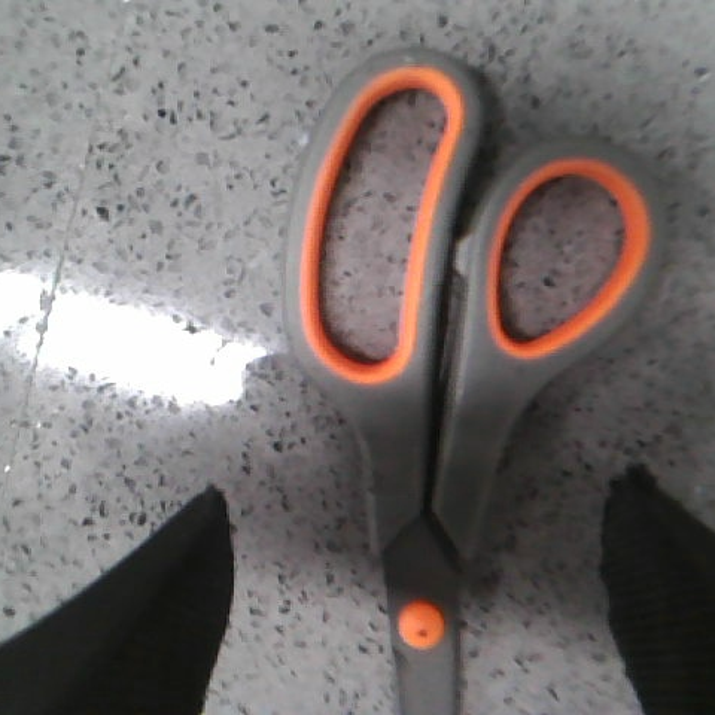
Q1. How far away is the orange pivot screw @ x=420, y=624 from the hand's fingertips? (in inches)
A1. 2.1

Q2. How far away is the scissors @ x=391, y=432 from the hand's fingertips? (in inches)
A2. 1.7

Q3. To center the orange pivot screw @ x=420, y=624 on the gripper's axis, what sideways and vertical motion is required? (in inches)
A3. 0.1 to the left; 1.7 down

